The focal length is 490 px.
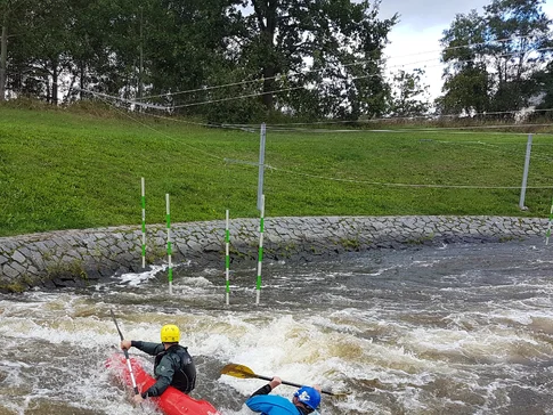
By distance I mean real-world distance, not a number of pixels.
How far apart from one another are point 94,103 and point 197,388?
21.6m

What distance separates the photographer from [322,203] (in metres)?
16.3

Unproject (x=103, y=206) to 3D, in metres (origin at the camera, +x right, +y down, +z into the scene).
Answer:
(-4.43, -0.02, 12.04)

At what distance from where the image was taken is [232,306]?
28.3 ft

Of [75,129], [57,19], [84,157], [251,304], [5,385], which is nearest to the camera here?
[5,385]

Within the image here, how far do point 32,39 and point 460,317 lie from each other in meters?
26.9

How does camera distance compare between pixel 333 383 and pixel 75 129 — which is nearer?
pixel 333 383

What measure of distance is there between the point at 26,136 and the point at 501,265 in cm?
1430

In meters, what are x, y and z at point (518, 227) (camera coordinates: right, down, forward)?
(7.94, 0.66, 17.16)

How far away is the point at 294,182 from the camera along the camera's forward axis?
1779cm

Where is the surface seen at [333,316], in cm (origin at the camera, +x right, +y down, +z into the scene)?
(94, 183, 835)

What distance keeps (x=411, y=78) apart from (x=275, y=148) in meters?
14.0

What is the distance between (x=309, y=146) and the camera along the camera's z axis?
2286cm

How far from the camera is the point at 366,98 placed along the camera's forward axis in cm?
2992

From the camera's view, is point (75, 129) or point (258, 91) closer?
point (75, 129)

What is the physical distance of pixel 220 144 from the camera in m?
20.8

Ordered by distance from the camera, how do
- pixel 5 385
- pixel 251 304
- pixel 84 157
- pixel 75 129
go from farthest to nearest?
pixel 75 129
pixel 84 157
pixel 251 304
pixel 5 385

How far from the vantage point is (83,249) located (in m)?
9.87

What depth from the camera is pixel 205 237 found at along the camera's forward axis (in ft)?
39.4

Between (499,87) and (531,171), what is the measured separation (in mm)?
18795

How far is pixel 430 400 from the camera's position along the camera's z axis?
5876 millimetres

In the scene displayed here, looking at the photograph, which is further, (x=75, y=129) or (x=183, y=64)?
(x=183, y=64)

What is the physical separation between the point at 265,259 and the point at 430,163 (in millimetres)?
12842
